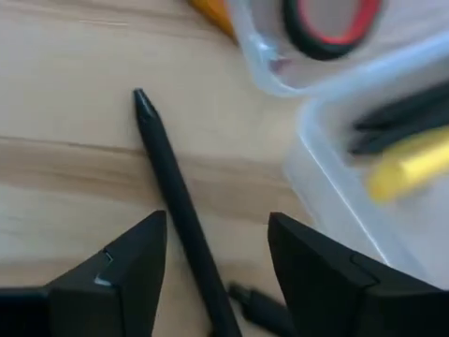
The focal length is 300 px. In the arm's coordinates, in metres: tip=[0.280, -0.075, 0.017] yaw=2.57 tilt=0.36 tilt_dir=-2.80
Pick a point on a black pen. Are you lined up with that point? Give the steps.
Black pen: at (167, 174)
Spot straight below the gripper: (203, 213)
Offset right in the picture ≈ -0.016 m
Offset up in the picture ≈ 0.017 m
Picture right, in the arm's axes = (cos(yaw), sin(yaw)) = (cos(2.57), sin(2.57)) = (-0.841, 0.541)
Picture up, in the arm's axes = (-sin(yaw), cos(yaw)) = (-0.541, -0.841)
Move = offset right × picture right + offset up × picture up = -0.016 × (-0.841, 0.541) + 0.017 × (-0.541, -0.841) = (0.004, -0.023) m
New position = tip + move = (0.280, -0.075) + (0.004, -0.023) = (0.284, -0.098) m
Distance to move = √(0.004² + (-0.023)²) = 0.023 m
Lined up (within 0.02 m)? 0.023 ≥ 0.02, so no
